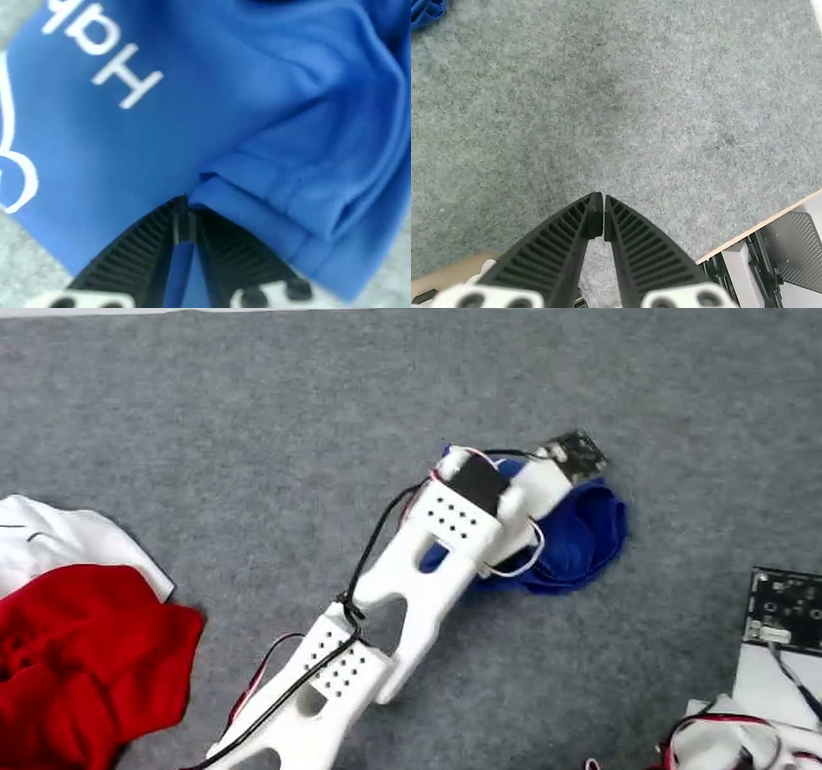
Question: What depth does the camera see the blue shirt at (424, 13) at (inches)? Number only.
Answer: 8.7

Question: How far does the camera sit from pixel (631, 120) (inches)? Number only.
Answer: 11.0

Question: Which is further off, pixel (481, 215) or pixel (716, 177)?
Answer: pixel (716, 177)

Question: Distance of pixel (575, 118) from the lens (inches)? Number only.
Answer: 10.3

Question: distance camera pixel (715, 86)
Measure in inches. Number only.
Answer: 12.4

